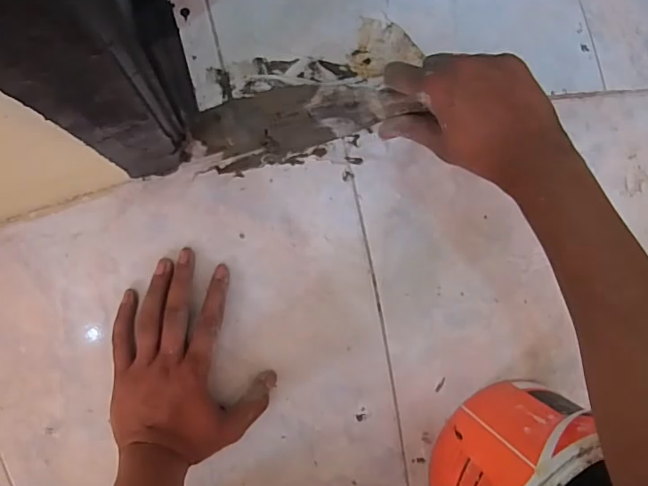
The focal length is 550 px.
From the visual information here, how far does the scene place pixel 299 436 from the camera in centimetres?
49.6

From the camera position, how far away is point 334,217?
0.498m

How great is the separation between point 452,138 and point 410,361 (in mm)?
237

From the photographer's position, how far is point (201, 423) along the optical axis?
437 mm

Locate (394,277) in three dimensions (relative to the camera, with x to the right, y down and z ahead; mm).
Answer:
(66, 31, 510)

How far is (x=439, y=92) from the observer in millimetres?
368

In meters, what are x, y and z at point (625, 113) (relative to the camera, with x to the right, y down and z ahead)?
(0.342, -0.156, 0.546)

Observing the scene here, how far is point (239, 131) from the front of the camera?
471 mm

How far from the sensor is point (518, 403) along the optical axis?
46.9cm

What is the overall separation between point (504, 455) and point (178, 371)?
0.927 ft

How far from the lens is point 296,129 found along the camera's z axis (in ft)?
1.519

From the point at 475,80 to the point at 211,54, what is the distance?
229mm

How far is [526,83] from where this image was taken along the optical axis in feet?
1.187

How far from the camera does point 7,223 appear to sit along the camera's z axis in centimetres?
44.1

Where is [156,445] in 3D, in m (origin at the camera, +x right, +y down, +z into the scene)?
(-0.139, 0.169, 0.425)
